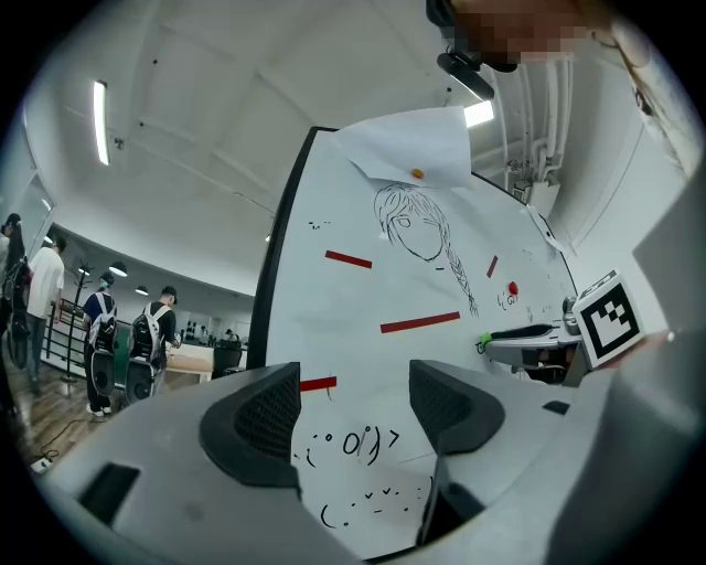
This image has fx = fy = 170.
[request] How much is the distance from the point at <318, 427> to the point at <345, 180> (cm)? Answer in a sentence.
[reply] The vector from the point at <318, 427> to the point at <345, 180> has a length of 37.2 cm.
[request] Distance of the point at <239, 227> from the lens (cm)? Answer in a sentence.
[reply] The picture puts the point at <239, 227> at a depth of 282.1 cm.
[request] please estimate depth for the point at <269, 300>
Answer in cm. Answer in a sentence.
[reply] The distance between the lens and the point at <269, 300> is 17.8 cm.
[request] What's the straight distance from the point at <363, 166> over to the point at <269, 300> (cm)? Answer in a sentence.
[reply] As the crow flies, the point at <363, 166> to the point at <269, 300> is 32.5 cm.
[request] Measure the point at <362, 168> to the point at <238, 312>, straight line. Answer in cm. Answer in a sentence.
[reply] The Euclidean distance from the point at <362, 168> to the point at <238, 312> measures 361.2 cm.
